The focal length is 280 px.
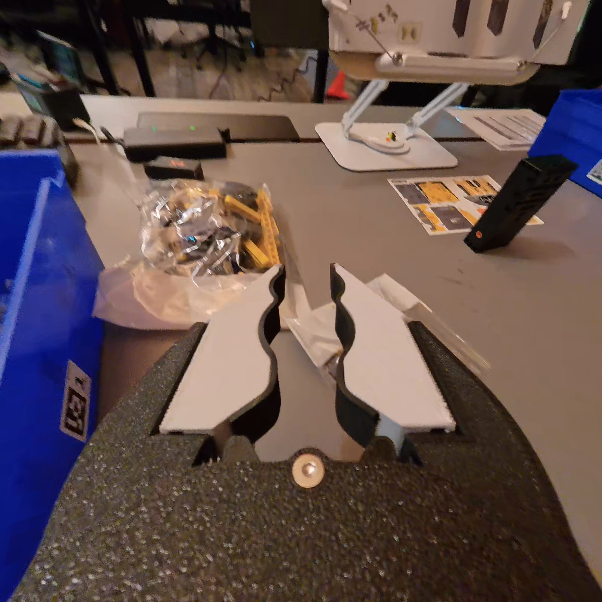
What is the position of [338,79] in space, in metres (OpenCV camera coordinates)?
(0.343, -2.041, 2.474)

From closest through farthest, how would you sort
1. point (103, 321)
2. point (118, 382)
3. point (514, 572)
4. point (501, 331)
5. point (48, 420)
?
point (514, 572) → point (48, 420) → point (118, 382) → point (103, 321) → point (501, 331)

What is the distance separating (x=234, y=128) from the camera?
46.7cm

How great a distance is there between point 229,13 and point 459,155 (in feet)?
4.71

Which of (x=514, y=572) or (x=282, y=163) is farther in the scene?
(x=282, y=163)

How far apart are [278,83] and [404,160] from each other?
3056 millimetres

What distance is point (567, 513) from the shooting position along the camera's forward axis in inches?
6.94

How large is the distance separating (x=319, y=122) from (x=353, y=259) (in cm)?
36.7

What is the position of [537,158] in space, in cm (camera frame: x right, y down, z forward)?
(23.1, -14.0, 25.8)

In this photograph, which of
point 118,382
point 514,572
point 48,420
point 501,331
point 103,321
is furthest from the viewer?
point 501,331

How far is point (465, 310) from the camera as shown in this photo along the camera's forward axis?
273mm

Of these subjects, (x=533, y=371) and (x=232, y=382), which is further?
(x=533, y=371)

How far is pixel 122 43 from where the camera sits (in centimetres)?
291.4

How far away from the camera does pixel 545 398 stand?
22.3 cm

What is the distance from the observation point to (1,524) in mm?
93

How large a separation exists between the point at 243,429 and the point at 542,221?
0.51 metres

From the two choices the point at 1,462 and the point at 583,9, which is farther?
the point at 583,9

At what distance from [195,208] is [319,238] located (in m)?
0.13

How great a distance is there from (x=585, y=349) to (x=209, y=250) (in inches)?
14.43

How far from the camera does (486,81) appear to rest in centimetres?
36.1

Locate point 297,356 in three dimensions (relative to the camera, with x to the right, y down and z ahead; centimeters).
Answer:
(-0.2, 4.6, 22.8)

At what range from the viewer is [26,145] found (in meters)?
0.28

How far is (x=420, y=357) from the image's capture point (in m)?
0.08
